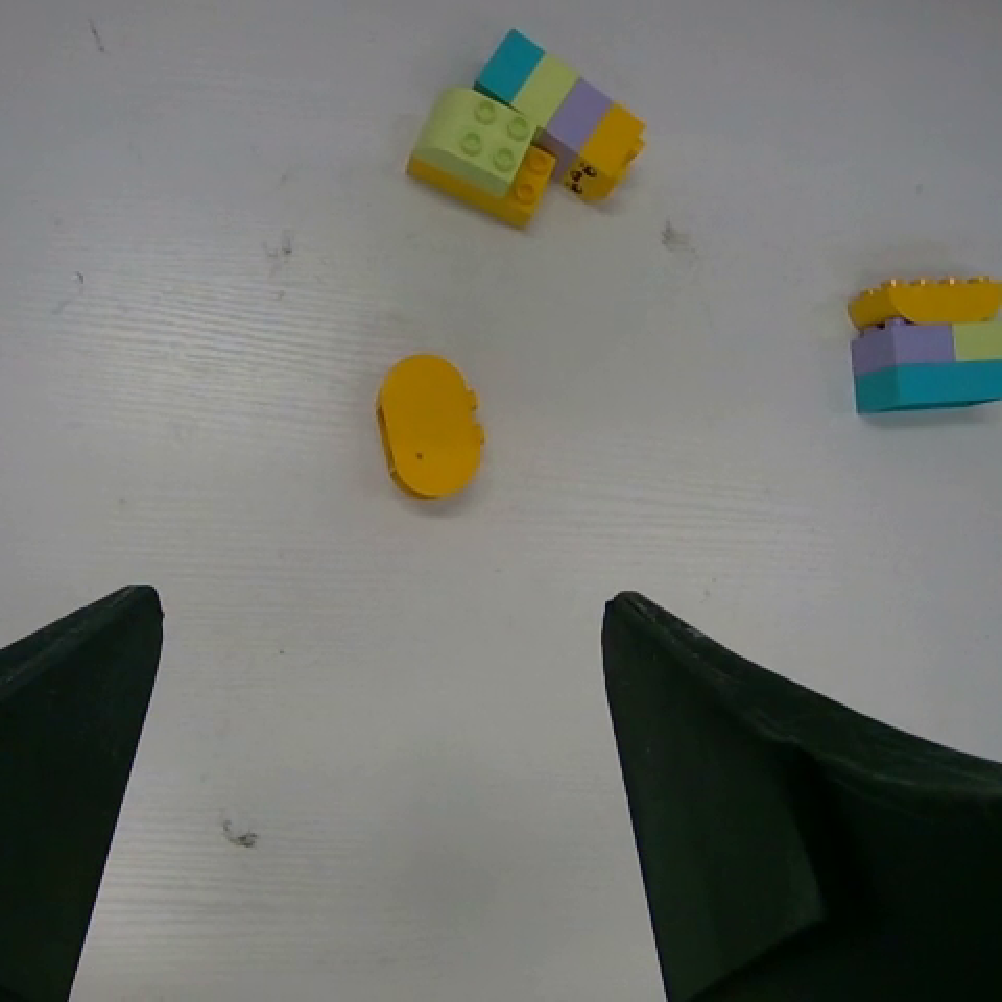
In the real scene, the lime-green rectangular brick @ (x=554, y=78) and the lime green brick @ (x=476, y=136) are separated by 52 mm, point to point.
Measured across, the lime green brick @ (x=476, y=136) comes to 45 mm.
